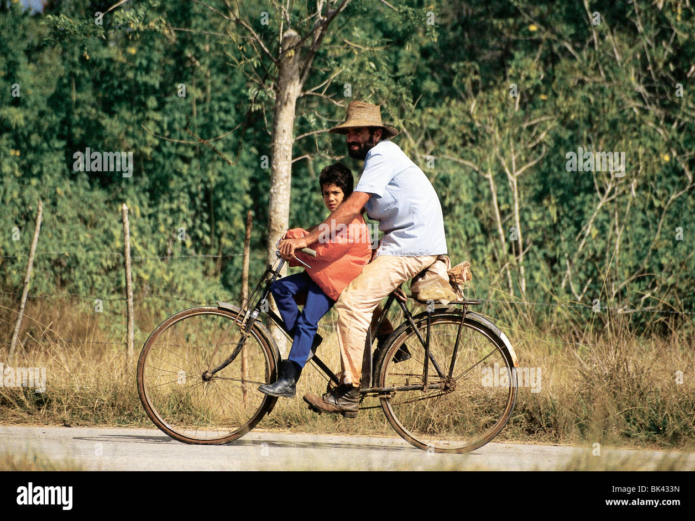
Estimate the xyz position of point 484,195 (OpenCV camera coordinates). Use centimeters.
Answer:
(200, -94, 2281)

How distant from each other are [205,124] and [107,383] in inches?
563

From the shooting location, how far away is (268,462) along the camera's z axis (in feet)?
30.0

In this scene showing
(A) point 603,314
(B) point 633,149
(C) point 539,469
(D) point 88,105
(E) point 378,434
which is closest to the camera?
(C) point 539,469

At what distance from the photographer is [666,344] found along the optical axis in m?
13.8

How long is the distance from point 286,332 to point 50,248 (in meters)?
12.6

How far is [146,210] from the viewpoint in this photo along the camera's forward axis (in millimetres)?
25502

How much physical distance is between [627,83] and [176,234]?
7.92 meters

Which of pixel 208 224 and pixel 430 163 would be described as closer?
pixel 430 163

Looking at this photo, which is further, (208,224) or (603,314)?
(208,224)

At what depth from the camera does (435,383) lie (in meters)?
10.2

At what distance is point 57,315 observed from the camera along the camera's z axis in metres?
18.2

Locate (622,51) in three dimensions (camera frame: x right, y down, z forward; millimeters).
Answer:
(4103, -3128, 23357)

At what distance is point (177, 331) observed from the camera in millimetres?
11399

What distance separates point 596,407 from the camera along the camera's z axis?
36.7ft

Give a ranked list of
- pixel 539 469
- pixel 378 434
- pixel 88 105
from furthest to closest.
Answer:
pixel 88 105 > pixel 378 434 > pixel 539 469

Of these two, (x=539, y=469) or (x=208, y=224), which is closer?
(x=539, y=469)

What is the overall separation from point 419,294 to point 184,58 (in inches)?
675

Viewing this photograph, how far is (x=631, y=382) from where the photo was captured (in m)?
11.5

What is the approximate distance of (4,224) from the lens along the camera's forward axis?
73.4ft

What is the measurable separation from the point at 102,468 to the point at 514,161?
14326 millimetres

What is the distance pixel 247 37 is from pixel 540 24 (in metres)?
12.2

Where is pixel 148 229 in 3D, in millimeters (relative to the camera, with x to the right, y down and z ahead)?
(-3178, -494, 24986)
